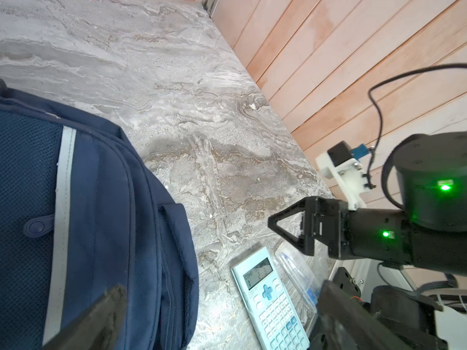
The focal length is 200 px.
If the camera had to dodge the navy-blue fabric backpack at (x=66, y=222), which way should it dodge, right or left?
right
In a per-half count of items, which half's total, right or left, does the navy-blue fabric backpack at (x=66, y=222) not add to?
right
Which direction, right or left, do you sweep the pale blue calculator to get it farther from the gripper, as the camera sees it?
right
